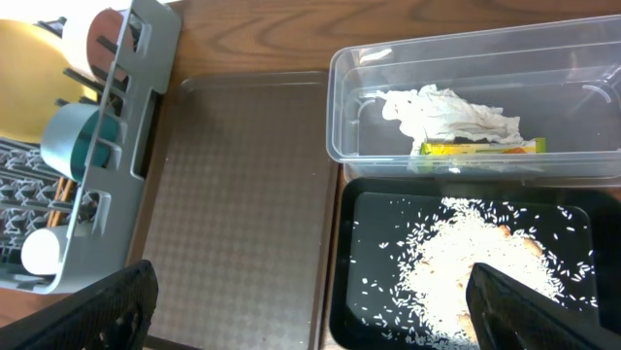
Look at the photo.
Please say if the black tray near <594, 207> is on the left or right of the tool. Answer: Right.
How much more forward travel do the fingers need to be level with the black tray near <594, 207>? Answer: Approximately 0.212 m.
